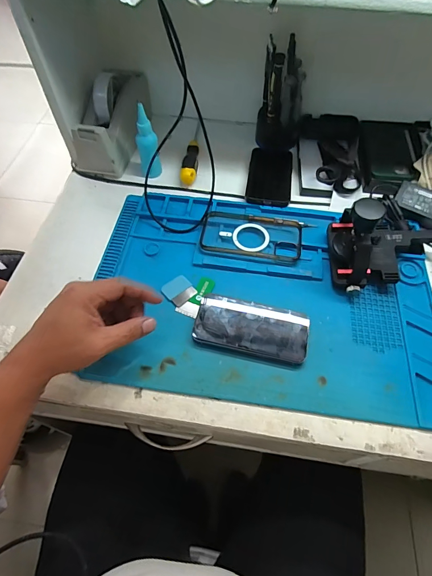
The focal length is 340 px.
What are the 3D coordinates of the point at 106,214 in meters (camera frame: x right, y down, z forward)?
(-0.181, -0.121, 0.554)

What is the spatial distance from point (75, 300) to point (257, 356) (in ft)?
0.730

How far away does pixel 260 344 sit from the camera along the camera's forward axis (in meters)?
0.422

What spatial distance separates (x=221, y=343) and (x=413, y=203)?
383 mm

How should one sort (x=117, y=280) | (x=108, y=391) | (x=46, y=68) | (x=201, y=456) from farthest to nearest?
(x=201, y=456) > (x=46, y=68) > (x=108, y=391) > (x=117, y=280)

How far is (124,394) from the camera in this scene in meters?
0.407

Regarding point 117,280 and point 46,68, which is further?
point 46,68

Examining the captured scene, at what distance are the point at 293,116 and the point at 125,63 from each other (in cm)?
32.7

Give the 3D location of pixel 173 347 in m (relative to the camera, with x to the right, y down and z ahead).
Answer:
(-0.055, 0.077, 0.434)

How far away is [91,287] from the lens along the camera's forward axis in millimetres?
349

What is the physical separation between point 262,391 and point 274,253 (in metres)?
0.204

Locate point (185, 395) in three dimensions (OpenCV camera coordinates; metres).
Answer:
(-0.038, 0.130, 0.408)

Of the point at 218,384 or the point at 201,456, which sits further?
the point at 201,456

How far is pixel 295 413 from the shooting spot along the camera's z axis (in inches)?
15.39

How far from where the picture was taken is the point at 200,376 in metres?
0.414

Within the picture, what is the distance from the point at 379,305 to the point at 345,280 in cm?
6.0

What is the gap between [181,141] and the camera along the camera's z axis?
24.82 inches

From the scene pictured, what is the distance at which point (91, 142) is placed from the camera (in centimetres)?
55.5

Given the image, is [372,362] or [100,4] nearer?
[372,362]

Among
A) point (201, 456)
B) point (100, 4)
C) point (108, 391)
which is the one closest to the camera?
point (108, 391)

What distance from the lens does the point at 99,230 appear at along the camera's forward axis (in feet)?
1.764

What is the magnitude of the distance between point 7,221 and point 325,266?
160.3cm

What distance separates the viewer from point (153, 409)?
0.398 metres
